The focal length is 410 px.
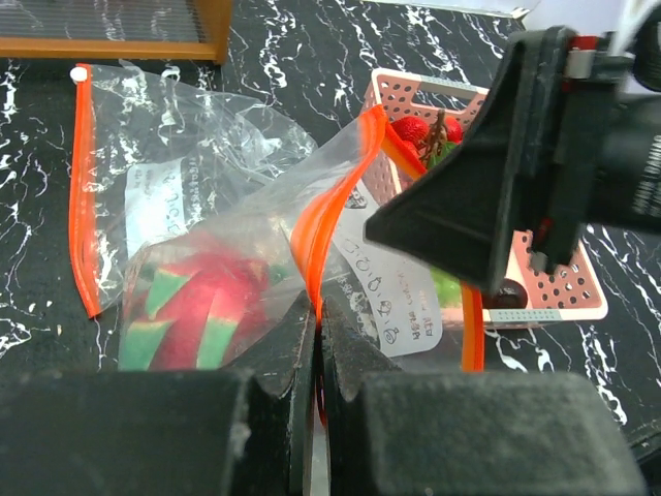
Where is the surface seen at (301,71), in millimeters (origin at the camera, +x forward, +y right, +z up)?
(534, -29, 237)

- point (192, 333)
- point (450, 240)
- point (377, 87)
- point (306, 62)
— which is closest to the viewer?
point (450, 240)

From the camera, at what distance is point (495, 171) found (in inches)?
6.32

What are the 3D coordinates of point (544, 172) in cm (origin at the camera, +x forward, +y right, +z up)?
(15.6, 8.6, 3.1)

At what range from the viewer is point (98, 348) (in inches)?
12.50

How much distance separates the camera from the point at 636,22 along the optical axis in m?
0.148

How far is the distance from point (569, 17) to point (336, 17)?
1.557 ft

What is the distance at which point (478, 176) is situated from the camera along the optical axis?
0.166 metres

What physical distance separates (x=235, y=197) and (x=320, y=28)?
0.335 meters

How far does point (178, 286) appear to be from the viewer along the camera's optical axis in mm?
273

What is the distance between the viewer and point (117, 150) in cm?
40.0

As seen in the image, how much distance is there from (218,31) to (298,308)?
1.425 feet

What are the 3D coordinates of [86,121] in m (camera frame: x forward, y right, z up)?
(0.397, -0.235, 0.128)

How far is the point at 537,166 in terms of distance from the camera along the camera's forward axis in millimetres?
144

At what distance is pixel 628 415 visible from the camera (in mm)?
441

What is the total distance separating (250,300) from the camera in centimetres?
26.4

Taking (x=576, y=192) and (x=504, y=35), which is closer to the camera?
(x=576, y=192)

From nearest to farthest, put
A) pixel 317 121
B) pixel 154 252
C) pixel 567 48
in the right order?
pixel 567 48 → pixel 154 252 → pixel 317 121

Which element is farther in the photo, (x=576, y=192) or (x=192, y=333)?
(x=192, y=333)

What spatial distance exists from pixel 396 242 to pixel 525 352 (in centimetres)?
32.1

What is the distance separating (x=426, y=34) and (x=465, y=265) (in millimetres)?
619

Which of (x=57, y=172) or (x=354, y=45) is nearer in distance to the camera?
(x=57, y=172)

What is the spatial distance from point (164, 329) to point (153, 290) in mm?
32
